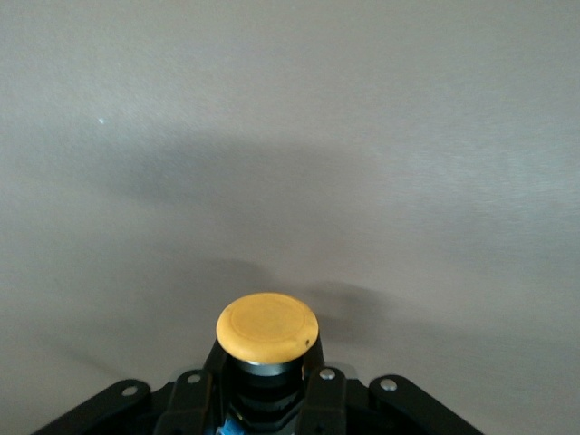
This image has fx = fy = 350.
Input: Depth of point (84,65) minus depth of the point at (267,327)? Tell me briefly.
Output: Looks like 6.0 cm.
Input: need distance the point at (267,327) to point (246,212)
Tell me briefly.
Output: My estimate is 7.5 cm.
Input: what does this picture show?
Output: a black gripper with a round yellow pad or cap at its centre, in front of a plain grey surface with some soft shadows on it.
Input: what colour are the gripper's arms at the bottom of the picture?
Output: they're black.
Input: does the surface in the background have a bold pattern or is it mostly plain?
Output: mostly plain, with soft shadows
